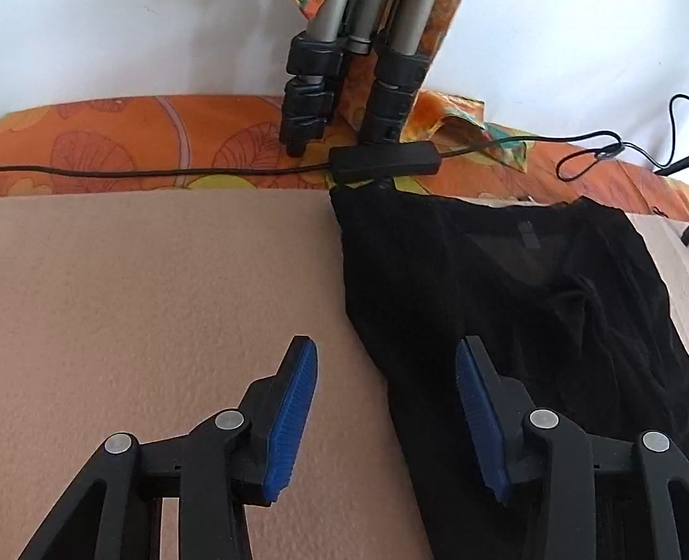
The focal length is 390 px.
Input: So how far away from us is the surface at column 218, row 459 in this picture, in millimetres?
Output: 68 mm
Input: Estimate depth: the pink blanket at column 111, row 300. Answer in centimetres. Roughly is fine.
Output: 16 cm
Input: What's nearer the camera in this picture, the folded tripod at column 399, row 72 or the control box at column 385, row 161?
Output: the folded tripod
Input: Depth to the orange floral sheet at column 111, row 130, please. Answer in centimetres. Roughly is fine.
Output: 21 cm
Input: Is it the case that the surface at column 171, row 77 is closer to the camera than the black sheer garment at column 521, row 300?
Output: no
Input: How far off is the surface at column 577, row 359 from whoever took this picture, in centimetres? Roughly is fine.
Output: 16 cm
